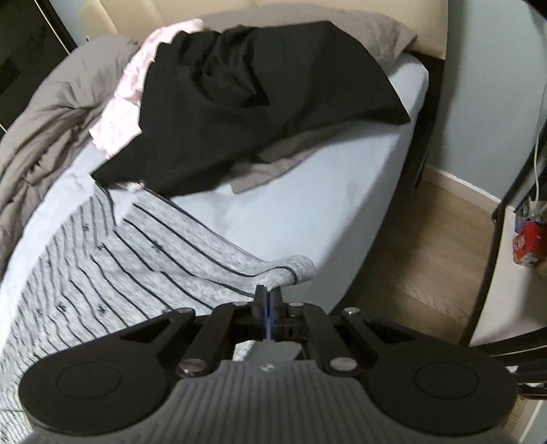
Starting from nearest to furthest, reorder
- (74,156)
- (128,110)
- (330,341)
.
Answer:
(330,341)
(128,110)
(74,156)

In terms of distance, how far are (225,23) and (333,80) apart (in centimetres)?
32.8

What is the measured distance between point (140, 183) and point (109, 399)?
35.3 cm

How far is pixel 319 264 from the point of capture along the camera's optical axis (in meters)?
0.231

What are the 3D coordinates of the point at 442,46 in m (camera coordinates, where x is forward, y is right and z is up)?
(0.314, 0.333, 0.356)

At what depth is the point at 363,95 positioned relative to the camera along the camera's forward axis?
24.2cm

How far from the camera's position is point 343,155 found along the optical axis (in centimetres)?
27.3

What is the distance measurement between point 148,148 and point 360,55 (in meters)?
0.315

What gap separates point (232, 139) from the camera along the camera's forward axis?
255mm

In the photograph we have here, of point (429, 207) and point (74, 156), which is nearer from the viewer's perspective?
point (74, 156)

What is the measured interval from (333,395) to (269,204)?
0.757 feet

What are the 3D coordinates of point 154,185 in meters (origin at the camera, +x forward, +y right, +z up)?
(0.299, -0.149, 0.057)

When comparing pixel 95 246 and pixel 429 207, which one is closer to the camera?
pixel 95 246

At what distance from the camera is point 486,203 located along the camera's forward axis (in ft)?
1.892

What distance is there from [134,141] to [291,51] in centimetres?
27.0

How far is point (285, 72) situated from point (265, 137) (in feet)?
0.274

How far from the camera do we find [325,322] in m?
0.079

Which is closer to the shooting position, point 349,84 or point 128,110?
point 349,84

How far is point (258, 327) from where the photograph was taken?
91 millimetres

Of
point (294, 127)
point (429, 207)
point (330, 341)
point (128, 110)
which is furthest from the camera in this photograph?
point (429, 207)

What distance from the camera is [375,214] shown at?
0.301m

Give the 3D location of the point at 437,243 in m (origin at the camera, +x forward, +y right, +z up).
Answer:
(0.611, 0.469, -0.039)

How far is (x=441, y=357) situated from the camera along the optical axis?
0.051 metres
